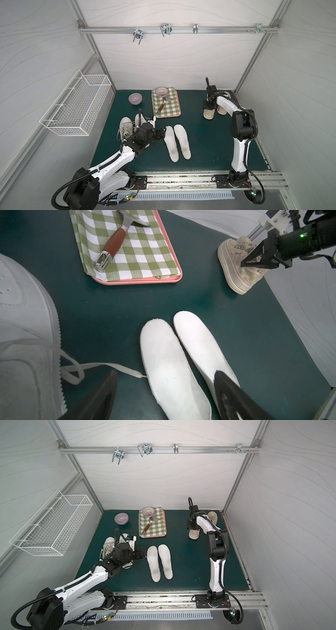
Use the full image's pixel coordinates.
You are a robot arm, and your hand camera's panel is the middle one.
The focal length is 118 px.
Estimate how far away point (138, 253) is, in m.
0.282
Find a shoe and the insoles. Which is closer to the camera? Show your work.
Shoe: pixel (233, 271), depth ≈ 39.8 cm
Insoles: pixel (163, 364), depth ≈ 19.7 cm
Depths: 19.7 < 39.8
Closer to the camera: insoles
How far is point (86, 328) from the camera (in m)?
0.185
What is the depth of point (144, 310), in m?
0.238
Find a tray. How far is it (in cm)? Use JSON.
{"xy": [138, 282], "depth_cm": 24.8}
